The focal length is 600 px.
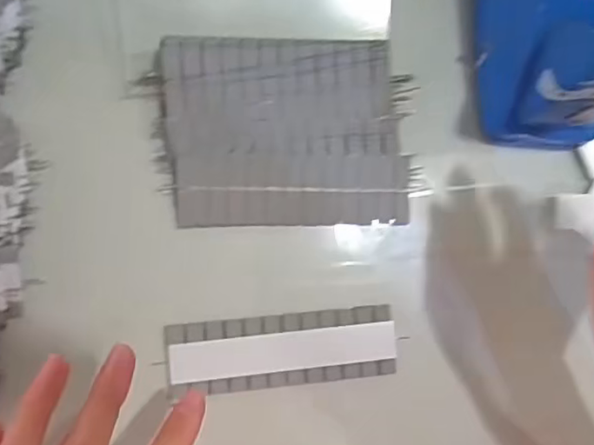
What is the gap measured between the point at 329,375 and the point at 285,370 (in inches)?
0.96

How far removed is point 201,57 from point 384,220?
136 millimetres

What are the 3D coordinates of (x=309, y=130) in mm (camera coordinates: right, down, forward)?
(7, -51, 339)

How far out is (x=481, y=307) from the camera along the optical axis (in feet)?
1.181

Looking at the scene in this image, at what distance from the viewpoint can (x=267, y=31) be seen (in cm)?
35.5

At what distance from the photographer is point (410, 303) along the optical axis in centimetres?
34.8

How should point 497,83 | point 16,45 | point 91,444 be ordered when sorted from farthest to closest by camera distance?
point 497,83 > point 16,45 > point 91,444

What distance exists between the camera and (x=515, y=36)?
13.32 inches

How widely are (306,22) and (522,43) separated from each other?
12.1cm

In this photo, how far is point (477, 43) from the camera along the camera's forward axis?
363mm

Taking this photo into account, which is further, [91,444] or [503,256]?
[503,256]

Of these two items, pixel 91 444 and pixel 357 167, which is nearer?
pixel 91 444

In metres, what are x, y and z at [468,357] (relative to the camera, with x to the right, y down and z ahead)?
(0.100, 0.079, 0.352)

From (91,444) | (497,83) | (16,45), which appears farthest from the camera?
(497,83)

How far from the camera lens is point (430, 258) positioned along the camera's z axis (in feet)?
1.164

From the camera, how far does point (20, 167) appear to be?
1.024 feet

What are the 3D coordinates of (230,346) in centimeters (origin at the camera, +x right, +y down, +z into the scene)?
(-3.7, 6.8, 32.8)

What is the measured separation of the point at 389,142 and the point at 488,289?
0.107 meters

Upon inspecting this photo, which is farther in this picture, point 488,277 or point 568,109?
point 488,277

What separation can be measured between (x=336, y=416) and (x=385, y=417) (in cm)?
2.8

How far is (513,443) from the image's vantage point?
0.349m

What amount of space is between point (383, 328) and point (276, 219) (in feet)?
0.283

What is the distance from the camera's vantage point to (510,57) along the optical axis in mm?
341
